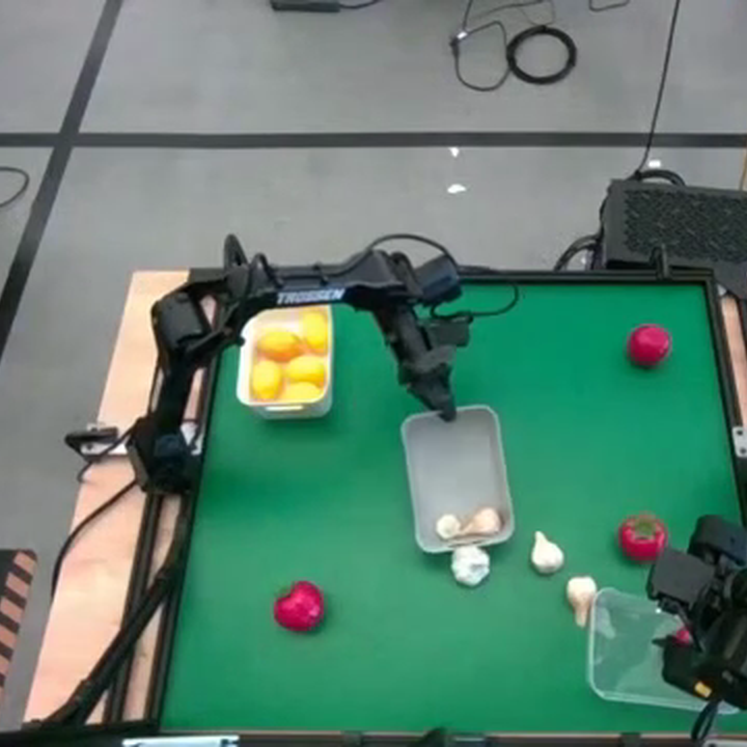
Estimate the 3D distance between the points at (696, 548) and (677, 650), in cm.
12.0
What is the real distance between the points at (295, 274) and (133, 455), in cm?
40.4
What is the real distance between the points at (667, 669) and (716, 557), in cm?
13.5
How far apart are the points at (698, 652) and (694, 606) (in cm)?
5.1
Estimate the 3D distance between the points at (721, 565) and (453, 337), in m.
0.453
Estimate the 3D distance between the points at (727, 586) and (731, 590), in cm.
0.8
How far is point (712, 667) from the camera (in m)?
0.563
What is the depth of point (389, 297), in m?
0.852
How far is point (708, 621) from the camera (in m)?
0.668
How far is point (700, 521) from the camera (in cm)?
73.5
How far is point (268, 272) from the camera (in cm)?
76.9
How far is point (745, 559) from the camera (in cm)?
71.2
